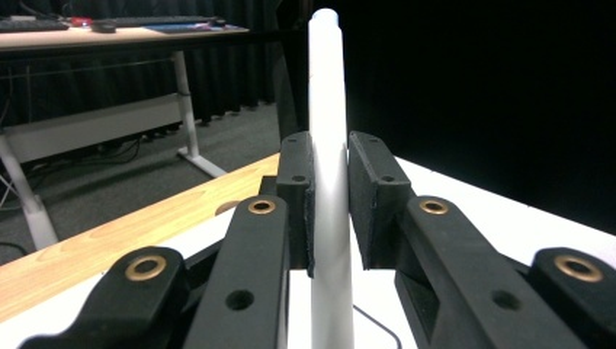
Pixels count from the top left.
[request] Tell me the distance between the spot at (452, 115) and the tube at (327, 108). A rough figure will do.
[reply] 67 cm
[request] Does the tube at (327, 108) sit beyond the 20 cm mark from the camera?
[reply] No
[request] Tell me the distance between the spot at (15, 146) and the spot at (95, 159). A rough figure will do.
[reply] 60 cm
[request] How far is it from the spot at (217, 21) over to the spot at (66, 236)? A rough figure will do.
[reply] 107 cm
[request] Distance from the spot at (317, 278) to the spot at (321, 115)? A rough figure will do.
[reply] 5 cm
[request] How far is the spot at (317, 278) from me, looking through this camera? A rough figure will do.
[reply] 9 cm
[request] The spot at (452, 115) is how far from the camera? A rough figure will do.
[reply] 68 cm
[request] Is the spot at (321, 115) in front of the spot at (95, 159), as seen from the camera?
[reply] Yes
